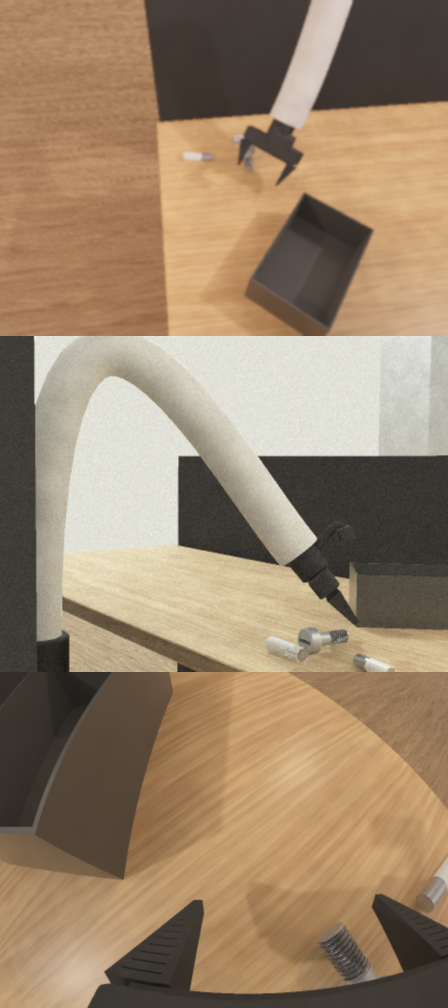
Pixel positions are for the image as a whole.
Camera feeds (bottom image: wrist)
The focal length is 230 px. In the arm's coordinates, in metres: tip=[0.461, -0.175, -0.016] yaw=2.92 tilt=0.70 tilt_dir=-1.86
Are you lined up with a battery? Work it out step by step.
Battery: at (440, 883)
Going straight down, the gripper lands at: (278, 910)
Gap right in the picture ≈ 0.130 m
Gap up in the picture ≈ 0.009 m
Picture right, in the arm's axes = (cos(yaw), sin(yaw)) = (cos(2.92), sin(2.92)) = (-0.976, 0.220)
Picture up, in the arm's axes = (-sin(yaw), cos(yaw)) = (-0.220, -0.976)
Move = gap right × picture right + gap up × picture up = 0.130 × (-0.976, 0.220) + 0.009 × (-0.220, -0.976) = (-0.129, 0.020) m
Goal = tip + move = (0.461, -0.175) + (-0.129, 0.020) = (0.332, -0.155) m
Length of the move = √((-0.129)² + 0.020²) = 0.131 m
Lined up (within 0.02 m)? 0.131 ≥ 0.02, so no
